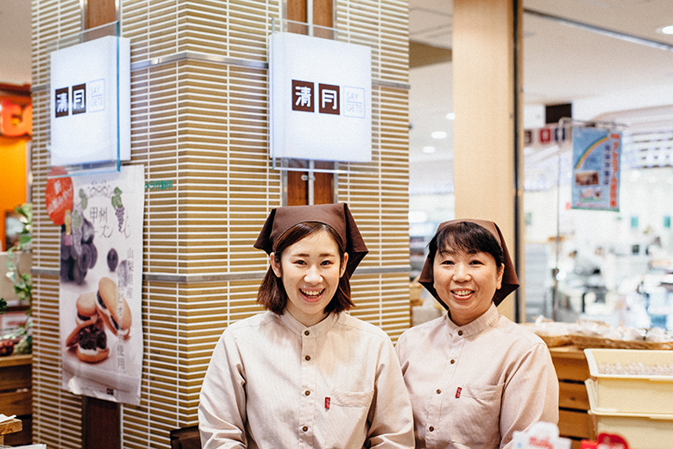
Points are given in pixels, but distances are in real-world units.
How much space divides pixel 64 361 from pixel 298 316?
2.02 metres

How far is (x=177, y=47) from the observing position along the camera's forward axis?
9.79 ft

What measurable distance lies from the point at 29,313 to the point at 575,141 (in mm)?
5093

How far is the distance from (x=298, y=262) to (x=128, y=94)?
1.70m

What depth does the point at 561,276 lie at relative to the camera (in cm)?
1003

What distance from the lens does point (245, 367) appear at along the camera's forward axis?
1.99 meters

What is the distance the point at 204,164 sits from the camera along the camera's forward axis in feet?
9.80

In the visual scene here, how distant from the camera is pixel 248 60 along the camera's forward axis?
10.3 feet

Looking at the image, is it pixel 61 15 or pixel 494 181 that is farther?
pixel 494 181

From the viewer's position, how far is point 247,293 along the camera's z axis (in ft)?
10.2

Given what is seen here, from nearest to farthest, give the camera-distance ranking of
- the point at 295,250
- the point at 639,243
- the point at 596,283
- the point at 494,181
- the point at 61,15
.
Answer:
the point at 295,250
the point at 61,15
the point at 494,181
the point at 596,283
the point at 639,243

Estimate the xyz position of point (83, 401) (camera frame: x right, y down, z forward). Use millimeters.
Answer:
(-1375, 958, 3385)

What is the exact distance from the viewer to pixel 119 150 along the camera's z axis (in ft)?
10.1

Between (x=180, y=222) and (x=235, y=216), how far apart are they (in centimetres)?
27

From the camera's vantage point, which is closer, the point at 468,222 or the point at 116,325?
the point at 468,222

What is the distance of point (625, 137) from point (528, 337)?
33.2 feet

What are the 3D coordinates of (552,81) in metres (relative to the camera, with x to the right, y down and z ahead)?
(2.92, -1.93, 8.41)

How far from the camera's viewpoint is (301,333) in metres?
2.03

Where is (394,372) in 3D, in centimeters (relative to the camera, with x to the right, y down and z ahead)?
(19, 49, 206)

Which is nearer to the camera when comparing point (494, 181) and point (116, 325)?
point (116, 325)

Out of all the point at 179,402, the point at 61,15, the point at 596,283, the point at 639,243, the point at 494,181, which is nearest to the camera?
the point at 179,402

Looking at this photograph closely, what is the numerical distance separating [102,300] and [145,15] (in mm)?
1482

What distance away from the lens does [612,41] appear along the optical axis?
6539mm
